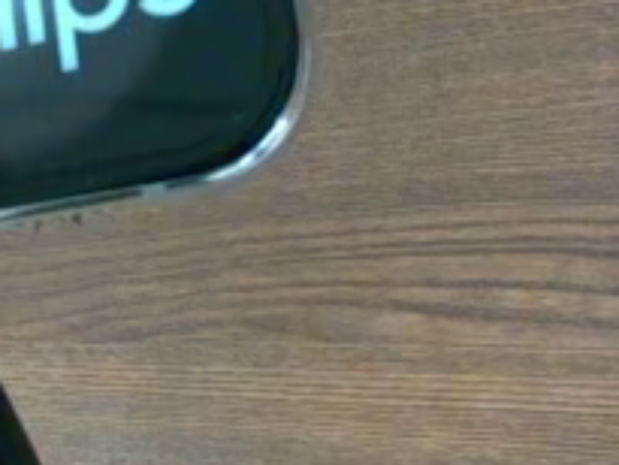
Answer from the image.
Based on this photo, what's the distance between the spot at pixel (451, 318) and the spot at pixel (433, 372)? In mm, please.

About 18 mm apart.

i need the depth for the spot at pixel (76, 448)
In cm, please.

Maybe 35.6 cm.

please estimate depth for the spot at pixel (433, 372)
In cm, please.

33.3 cm.

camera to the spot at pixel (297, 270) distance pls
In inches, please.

It's about 13.8 in away.

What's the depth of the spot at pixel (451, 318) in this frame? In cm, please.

33.5 cm from the camera.

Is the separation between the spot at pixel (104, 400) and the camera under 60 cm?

Yep

